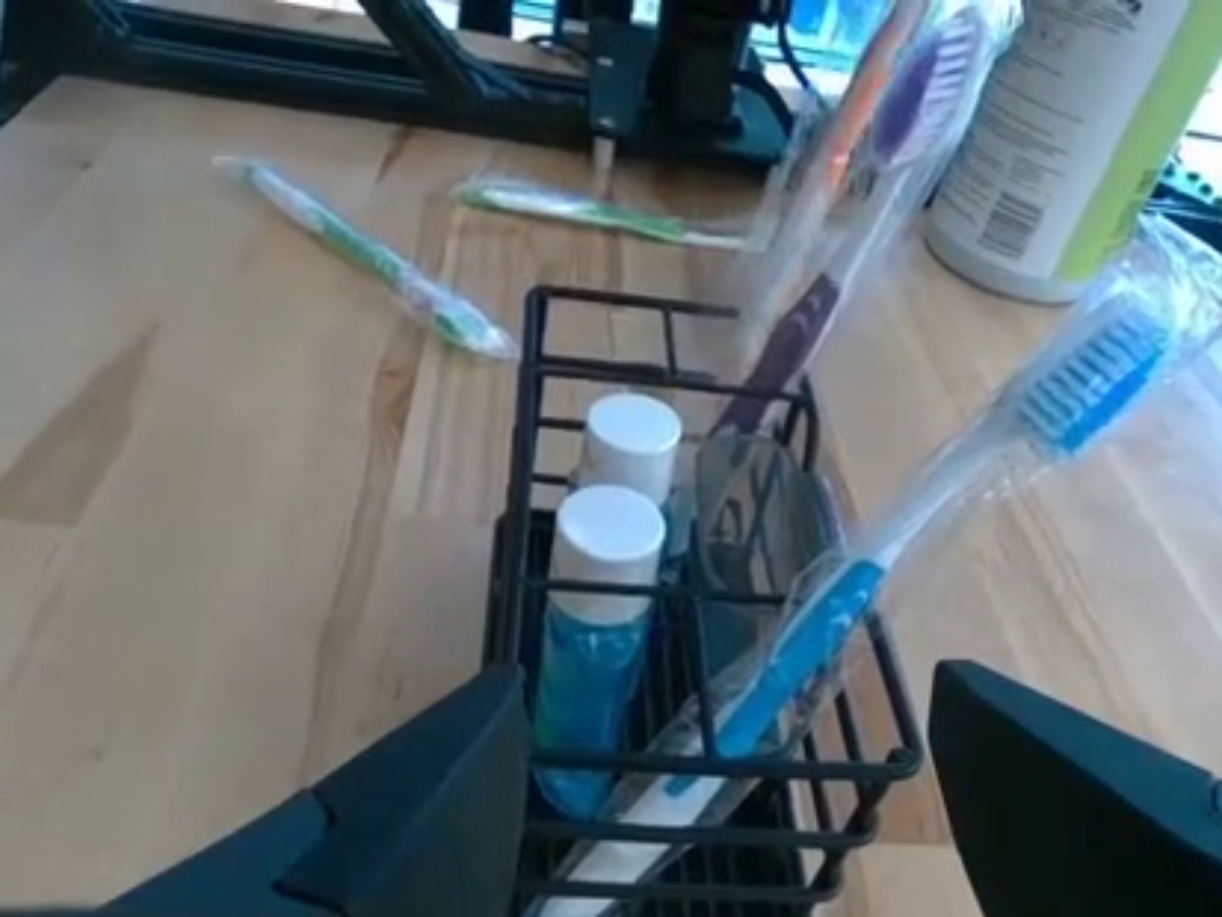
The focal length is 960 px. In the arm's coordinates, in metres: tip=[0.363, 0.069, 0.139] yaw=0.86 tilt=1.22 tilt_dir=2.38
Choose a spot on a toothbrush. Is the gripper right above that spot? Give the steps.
Toothbrush: at (436, 306)
Where the gripper would land: below the picture
Gap right in the picture ≈ -0.090 m
Gap up in the picture ≈ 0.317 m
Picture right, in the arm's axes = (cos(yaw), sin(yaw)) = (cos(0.86), sin(0.86)) = (0.652, 0.758)
Picture up, in the arm's axes = (-sin(yaw), cos(yaw)) = (-0.758, 0.652)
Move = gap right × picture right + gap up × picture up = -0.090 × (0.652, 0.758) + 0.317 × (-0.758, 0.652) = (-0.299, 0.138) m
New position = tip + move = (0.363, 0.069) + (-0.299, 0.138) = (0.064, 0.207) m
Length of the move = √((-0.299)² + 0.138²) = 0.329 m
Lined up (within 0.02 m)? 0.329 ≥ 0.02, so no
